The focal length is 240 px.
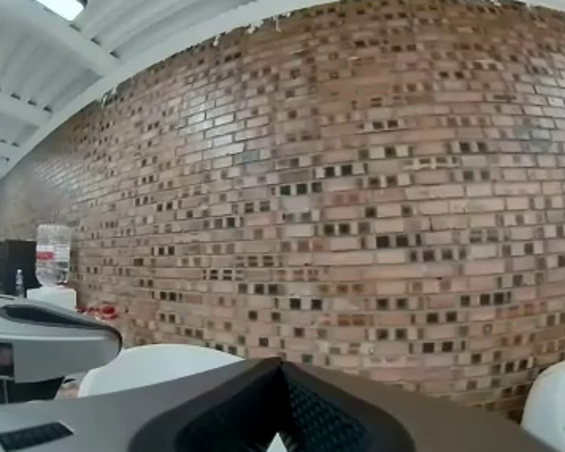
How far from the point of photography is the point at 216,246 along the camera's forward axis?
1.121 meters

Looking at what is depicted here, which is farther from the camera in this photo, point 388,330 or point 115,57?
point 115,57

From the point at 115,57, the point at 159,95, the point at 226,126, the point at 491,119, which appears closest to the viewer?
the point at 491,119

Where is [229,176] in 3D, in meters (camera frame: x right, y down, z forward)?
(-0.258, -0.240, 1.138)

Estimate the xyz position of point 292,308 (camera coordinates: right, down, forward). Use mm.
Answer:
(43, 348, 974)

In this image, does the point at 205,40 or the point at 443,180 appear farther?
the point at 205,40

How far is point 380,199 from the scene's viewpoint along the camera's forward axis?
2.982 feet

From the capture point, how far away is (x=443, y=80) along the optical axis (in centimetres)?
86.2

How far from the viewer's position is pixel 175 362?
0.937 m

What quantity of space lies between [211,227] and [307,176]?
1.690ft

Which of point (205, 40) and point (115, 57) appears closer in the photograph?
point (205, 40)

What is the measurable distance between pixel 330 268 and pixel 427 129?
28.01 inches

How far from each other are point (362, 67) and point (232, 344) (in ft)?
4.747

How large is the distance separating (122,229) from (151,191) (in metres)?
0.335

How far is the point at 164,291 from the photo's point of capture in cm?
120.3

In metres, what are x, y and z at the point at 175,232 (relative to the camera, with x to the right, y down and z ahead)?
(-0.570, 0.031, 1.213)

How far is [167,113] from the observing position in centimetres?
133.5

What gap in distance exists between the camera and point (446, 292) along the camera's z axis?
0.789 metres

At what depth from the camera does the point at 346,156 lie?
968 millimetres

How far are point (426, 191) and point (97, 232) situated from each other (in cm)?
197.4

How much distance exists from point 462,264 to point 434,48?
1005 millimetres

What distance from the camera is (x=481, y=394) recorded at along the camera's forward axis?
677mm

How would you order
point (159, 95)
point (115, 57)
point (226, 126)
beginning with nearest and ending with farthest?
point (226, 126) < point (159, 95) < point (115, 57)
